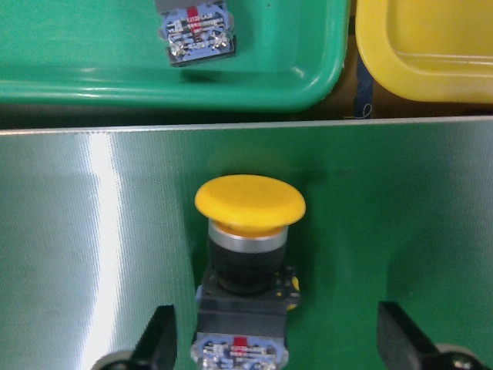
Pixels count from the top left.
<question>Can u tell how long the yellow button is</question>
<answer>Approximately 40 mm</answer>
<question>I want to know how far the yellow button is from the camera.</question>
<answer>Approximately 126 mm</answer>
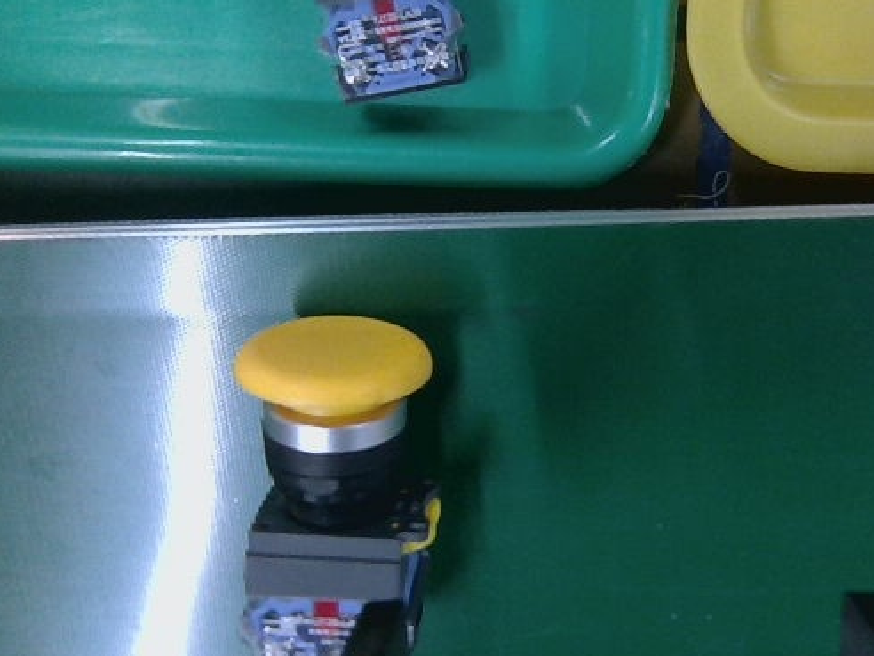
<question>I want to know how far the yellow button near (320, 367) is from the camera.</question>
<answer>Approximately 166 mm</answer>
